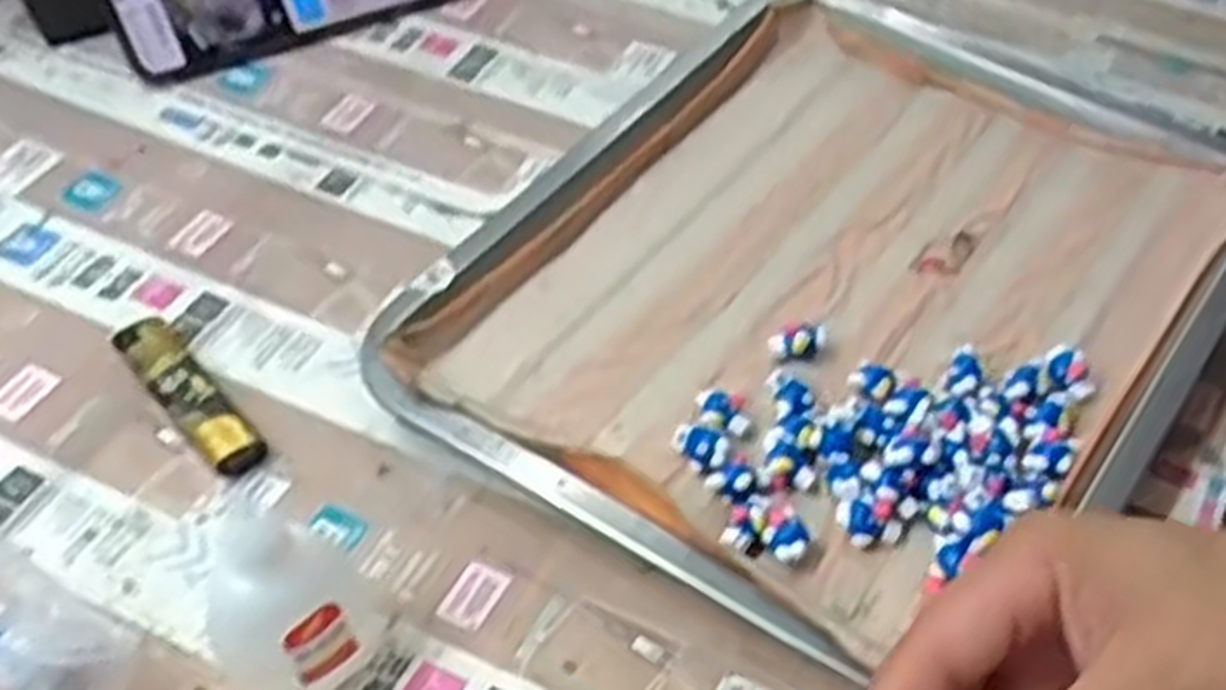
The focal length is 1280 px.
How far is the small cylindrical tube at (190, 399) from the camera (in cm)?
46.4
